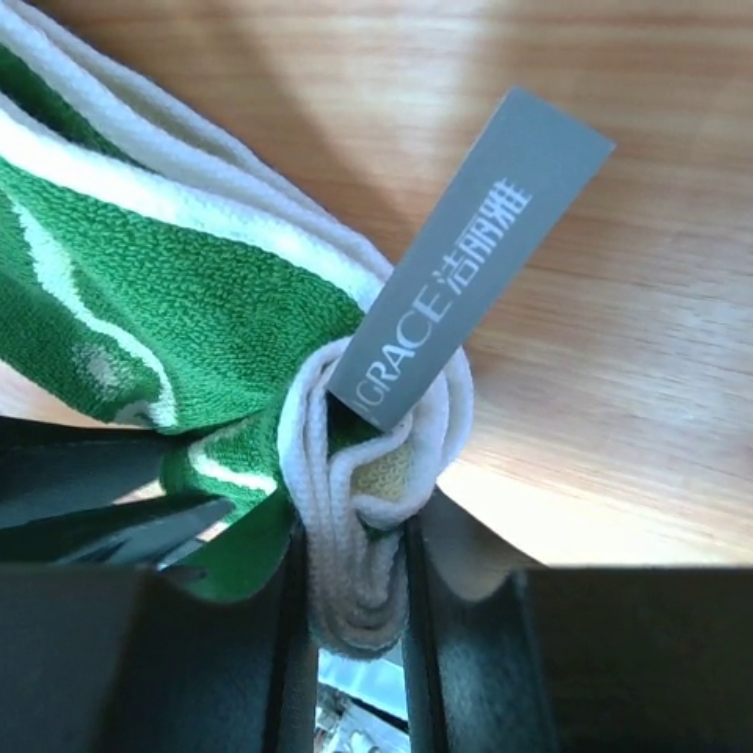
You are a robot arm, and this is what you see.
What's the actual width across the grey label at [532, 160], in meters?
0.014 meters.
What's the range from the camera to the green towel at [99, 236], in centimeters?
9.7 centimeters.
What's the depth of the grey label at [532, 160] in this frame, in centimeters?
7.1 centimeters.
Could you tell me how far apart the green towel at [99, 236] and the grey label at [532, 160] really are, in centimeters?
6.8 centimeters.
